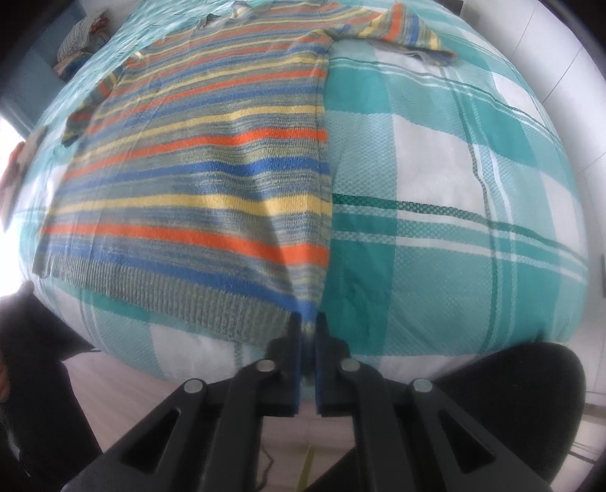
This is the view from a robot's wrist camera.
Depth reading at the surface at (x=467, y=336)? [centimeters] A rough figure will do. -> approx. 11 cm
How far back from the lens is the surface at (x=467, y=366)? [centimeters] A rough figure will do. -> approx. 11 cm
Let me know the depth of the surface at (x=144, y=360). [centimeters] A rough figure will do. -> approx. 12 cm
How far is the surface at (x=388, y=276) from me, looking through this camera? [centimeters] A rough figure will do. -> approx. 12 cm
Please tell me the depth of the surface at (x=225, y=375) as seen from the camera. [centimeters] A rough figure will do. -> approx. 12 cm
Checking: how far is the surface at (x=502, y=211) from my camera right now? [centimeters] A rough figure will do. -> approx. 12 cm
